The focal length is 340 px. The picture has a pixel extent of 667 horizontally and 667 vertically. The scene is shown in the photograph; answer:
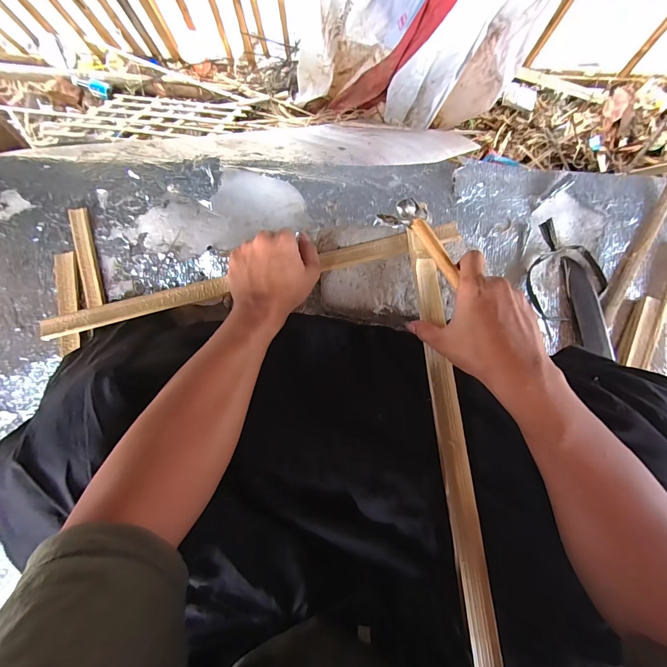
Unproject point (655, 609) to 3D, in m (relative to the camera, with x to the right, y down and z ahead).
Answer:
(0.224, 0.192, 0.234)

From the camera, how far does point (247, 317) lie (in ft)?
1.17

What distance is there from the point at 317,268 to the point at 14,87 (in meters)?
1.76

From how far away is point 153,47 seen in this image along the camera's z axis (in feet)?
3.73

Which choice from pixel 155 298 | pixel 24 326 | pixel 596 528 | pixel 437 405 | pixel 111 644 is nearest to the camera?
pixel 111 644

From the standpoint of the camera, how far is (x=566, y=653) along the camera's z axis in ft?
0.94

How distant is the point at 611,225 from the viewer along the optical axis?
1.701ft

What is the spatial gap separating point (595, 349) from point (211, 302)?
0.57 m

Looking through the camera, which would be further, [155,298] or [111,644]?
[155,298]

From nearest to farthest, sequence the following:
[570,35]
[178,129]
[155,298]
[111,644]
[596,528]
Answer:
[111,644] < [596,528] < [155,298] < [178,129] < [570,35]

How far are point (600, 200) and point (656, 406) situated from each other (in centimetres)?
37.6

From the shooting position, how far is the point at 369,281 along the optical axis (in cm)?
42.5

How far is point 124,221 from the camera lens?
0.49 m

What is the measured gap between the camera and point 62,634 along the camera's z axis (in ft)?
0.54

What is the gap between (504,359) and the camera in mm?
286

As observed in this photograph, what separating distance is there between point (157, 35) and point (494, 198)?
1261 millimetres

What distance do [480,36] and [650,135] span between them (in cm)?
64.2

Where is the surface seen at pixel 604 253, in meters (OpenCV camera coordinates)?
(0.414, -0.122, 0.515)

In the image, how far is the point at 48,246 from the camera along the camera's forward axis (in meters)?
0.49

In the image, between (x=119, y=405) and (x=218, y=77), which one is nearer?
(x=119, y=405)

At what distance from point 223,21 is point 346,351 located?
124.4 centimetres

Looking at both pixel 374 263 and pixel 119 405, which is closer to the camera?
pixel 119 405

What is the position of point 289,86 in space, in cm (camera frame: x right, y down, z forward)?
(-14.3, -79.8, 108.9)
